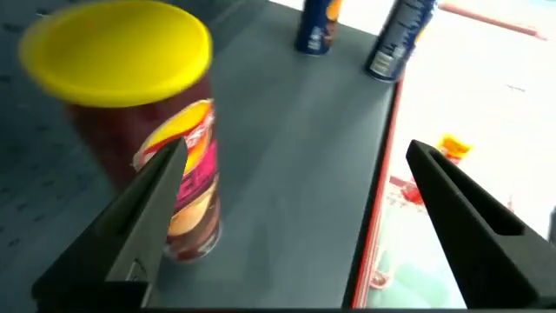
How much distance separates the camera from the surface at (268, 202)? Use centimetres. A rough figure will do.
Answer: 30
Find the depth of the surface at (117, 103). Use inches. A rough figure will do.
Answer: 4
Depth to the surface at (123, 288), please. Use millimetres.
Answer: 62
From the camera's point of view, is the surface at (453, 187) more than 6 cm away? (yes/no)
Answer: yes
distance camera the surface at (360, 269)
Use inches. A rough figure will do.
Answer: 11
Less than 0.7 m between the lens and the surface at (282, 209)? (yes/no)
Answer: yes
